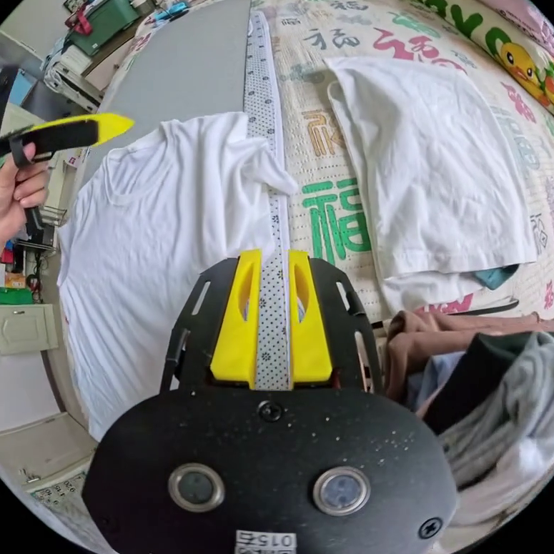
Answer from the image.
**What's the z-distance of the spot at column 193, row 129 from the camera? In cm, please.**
Around 23.2 centimeters.

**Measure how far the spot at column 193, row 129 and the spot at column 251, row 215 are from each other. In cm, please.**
Around 17.9 centimeters.

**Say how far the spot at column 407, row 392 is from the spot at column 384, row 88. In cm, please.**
Around 32.7 centimeters.

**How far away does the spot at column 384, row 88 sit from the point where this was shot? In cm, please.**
Around 14.9 centimeters.

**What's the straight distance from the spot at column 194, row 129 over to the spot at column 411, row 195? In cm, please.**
Around 30.4 centimeters.

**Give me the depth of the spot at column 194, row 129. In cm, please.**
Around 23.2 centimeters.

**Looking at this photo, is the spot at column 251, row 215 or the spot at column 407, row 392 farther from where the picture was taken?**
The spot at column 251, row 215.

